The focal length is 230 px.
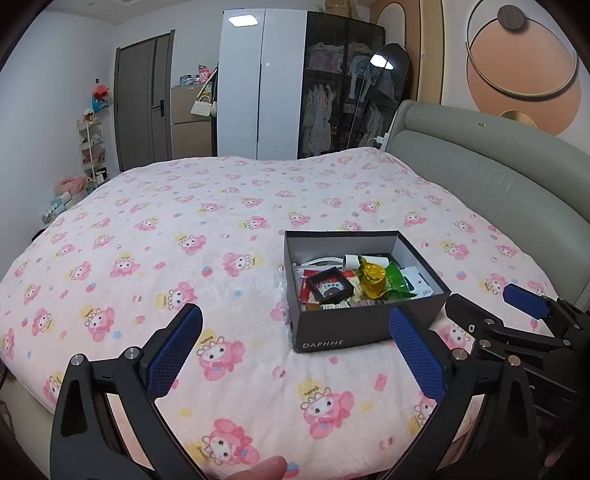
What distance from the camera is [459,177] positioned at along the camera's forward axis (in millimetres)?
797

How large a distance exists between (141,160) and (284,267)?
113.27 inches

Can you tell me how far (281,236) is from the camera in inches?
25.90

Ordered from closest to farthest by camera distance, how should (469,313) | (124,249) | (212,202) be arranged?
(469,313) < (124,249) < (212,202)

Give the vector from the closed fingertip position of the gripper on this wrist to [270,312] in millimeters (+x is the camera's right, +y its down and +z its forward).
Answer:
(-44, 106, 293)

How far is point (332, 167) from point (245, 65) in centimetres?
134.9

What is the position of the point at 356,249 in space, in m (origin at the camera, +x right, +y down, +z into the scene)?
(0.155, 0.023, 0.550)

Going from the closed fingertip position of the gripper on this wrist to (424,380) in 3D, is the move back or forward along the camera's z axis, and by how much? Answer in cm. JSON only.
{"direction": "back", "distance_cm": 6.4}

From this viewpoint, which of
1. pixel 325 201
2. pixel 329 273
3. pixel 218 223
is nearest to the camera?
pixel 329 273

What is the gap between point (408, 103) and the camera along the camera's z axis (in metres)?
1.231

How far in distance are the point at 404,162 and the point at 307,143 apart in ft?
3.656

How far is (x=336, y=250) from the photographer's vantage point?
0.544m

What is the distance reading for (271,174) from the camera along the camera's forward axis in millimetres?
1146

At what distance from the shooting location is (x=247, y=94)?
1.721m

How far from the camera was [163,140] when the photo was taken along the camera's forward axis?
225.3cm

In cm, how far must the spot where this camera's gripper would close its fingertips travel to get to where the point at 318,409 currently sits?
25.6

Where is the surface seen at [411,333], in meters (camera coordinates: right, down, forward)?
(0.053, 0.042, 0.085)

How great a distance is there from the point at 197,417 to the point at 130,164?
3.195m

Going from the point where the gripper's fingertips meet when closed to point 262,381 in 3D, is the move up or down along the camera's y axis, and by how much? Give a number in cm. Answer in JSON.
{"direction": "down", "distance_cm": 18.4}

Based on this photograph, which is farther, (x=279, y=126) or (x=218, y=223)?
(x=279, y=126)

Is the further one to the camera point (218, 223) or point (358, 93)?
point (358, 93)

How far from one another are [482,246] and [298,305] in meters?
0.600

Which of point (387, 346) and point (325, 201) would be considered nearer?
point (387, 346)

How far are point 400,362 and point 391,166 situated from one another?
3.818 feet

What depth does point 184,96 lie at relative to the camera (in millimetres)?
1684

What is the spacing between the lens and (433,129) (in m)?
1.023

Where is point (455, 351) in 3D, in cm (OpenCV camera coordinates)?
(6.3, 4.4, 6.4)
